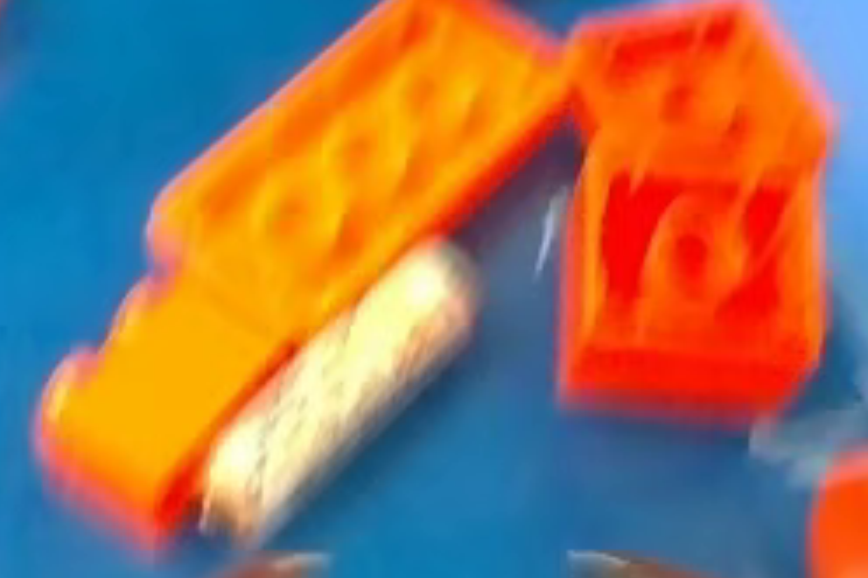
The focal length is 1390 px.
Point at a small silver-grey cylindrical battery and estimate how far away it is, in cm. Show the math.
Location: (372, 355)
Opposite edges: (299, 355), (374, 434)
Apparent size = sqrt((374 - 299)^2 + (434 - 355)^2) = 109 px
Actual size ≈ 1.5 cm
Distance = focal length * actual size / apparent size = 1390 * 1.5 / 109 = 19.1 cm
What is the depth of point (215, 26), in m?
0.223
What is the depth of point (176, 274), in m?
0.196
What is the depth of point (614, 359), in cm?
18.5
